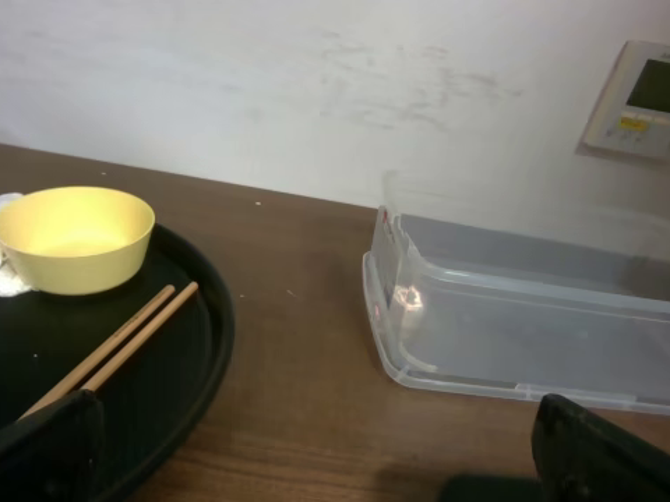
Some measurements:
Operator: What depth would a depth sensor at the camera report for the spot at pixel [110, 36]? Measure in meters. Digits only.
Robot: 0.521
Operator: What depth would a depth sensor at the camera report for the spot at pixel [644, 465]? Measure in meters. Digits only.
Robot: 0.067
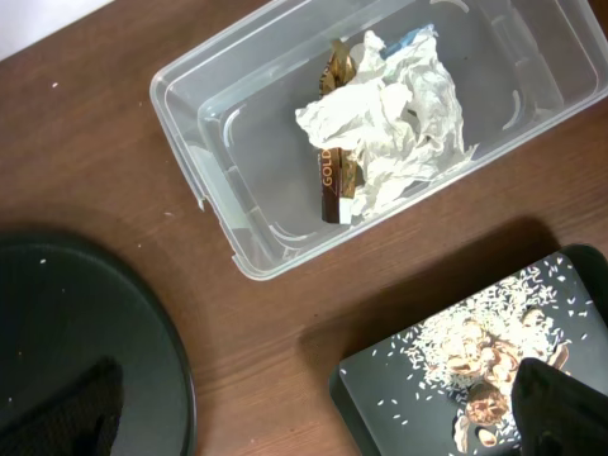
Operator: What depth would a depth sensor at the camera report for the spot at pixel [511, 157]? Measure in meters. Digits only.
Robot: 0.393
Operator: What depth would a depth sensor at the camera report for the spot at pixel [597, 190]? Measure in meters. Digits only.
Robot: 0.384
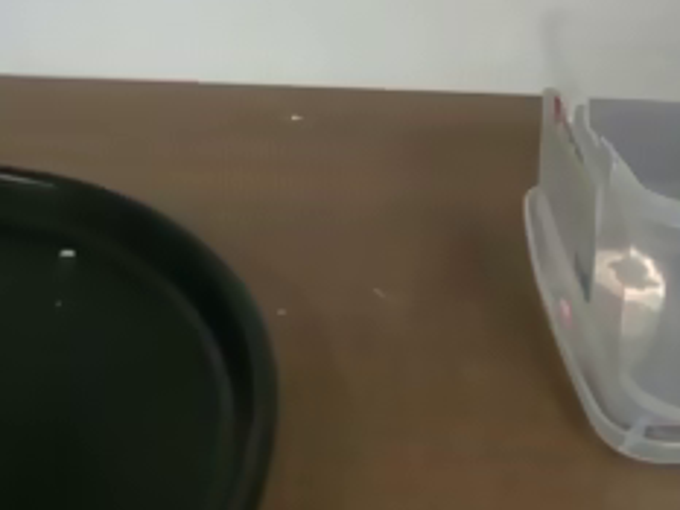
Operator: What depth would a depth sensor at the camera report for the spot at pixel [170, 228]? Measure in meters. Digits only.
Robot: 0.420
Operator: What depth would a depth sensor at the camera report for the spot at pixel [395, 18]? Measure in meters. Digits only.
Robot: 0.594
